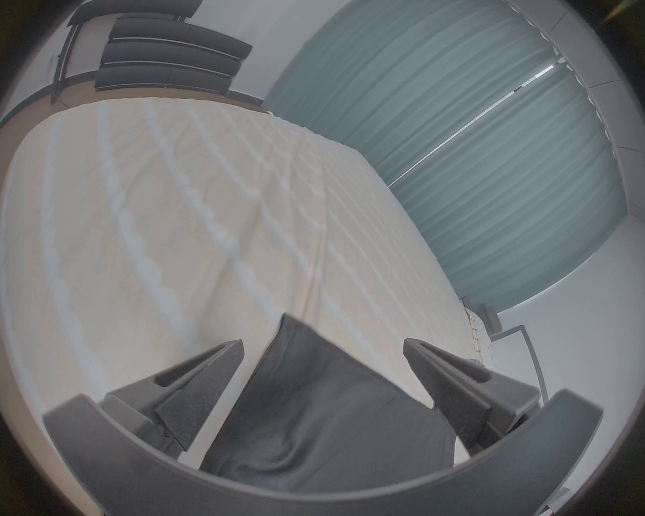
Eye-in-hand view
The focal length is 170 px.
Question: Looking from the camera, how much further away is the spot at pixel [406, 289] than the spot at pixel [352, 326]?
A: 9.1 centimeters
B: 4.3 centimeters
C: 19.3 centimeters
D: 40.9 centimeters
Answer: C

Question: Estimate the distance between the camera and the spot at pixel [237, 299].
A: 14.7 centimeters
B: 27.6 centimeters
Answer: A

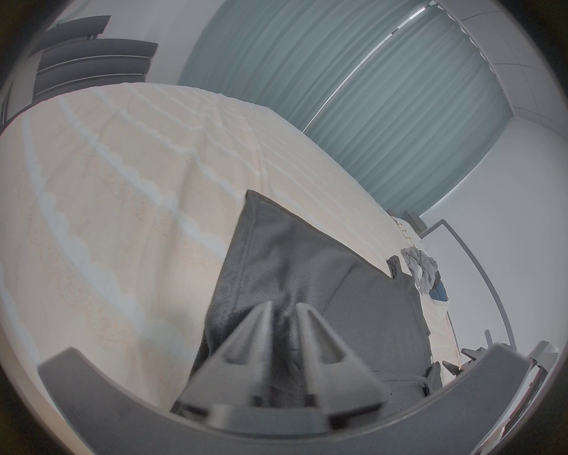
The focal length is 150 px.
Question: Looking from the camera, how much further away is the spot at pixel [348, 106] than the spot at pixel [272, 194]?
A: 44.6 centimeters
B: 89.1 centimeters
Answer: B

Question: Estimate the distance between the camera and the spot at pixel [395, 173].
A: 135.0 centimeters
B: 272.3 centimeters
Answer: A

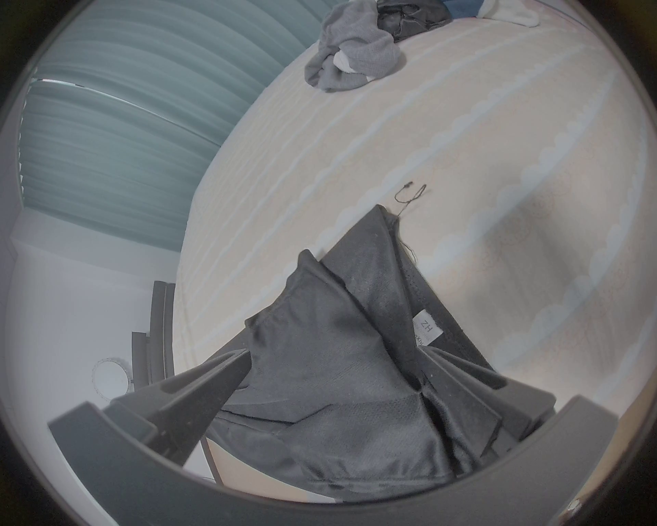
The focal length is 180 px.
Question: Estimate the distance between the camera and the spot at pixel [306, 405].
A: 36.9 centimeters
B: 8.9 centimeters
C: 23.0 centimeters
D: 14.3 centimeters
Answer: D

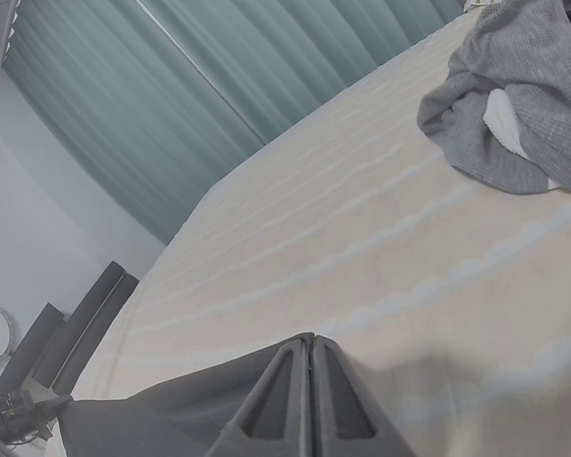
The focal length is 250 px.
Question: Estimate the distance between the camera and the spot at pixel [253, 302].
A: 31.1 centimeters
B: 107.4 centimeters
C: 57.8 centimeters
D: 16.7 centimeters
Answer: A

